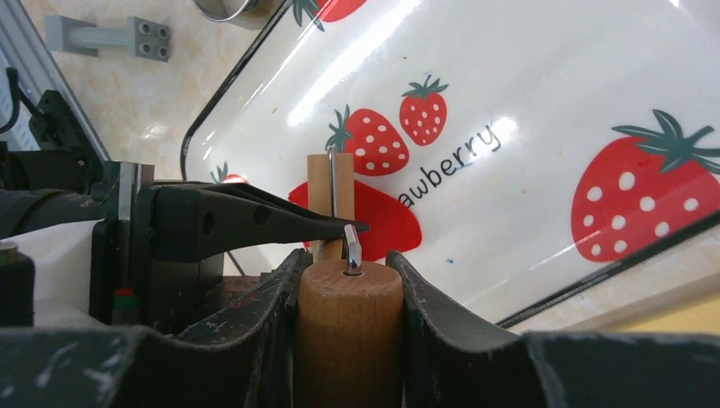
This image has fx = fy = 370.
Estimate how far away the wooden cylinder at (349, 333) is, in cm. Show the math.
Actual size ≈ 2.8 cm
Edge pixels: (296, 333), (401, 334)
Apparent size = √((401 - 296)² + (334 - 333)²) = 105 px
Depth = focal length × actual size / apparent size = 370 × 2.8 / 105 = 9.9 cm
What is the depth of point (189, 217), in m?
0.107
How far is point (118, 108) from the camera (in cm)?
37.7
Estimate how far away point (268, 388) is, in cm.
7.7
